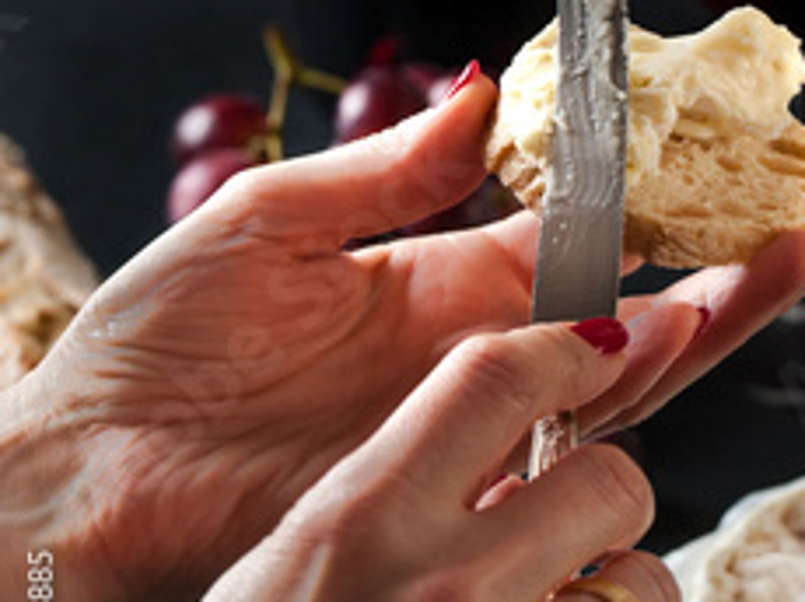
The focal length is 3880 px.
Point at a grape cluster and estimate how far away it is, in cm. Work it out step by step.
Location: (355, 117)
Edge pixels: (173, 134), (498, 183)
Apparent size = √((498 − 173)² + (183 − 134)²) = 329 px
Actual size ≈ 8.8 cm
Depth = focal length × actual size ÷ apparent size = 3880 × 8.8 ÷ 329 = 103.8 cm
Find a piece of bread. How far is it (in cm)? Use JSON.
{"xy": [701, 148], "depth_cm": 82.8}
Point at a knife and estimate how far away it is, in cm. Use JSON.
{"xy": [579, 155], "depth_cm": 77.0}
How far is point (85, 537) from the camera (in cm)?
84.3
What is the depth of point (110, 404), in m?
0.847
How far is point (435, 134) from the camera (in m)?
0.833
